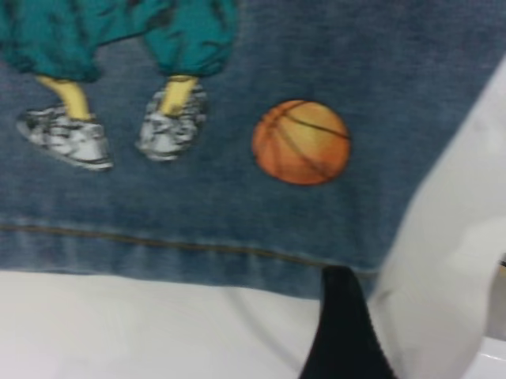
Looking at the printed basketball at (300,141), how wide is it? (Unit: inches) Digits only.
1.2
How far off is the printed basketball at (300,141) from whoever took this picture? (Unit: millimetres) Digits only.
153
